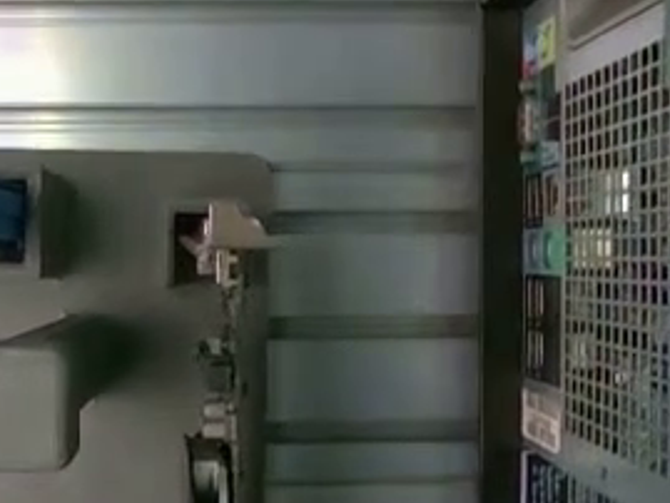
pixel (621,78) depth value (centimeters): 28.3
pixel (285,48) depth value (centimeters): 37.1
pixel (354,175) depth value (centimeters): 37.4
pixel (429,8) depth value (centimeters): 37.6
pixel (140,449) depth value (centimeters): 36.0
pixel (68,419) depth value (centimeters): 22.2
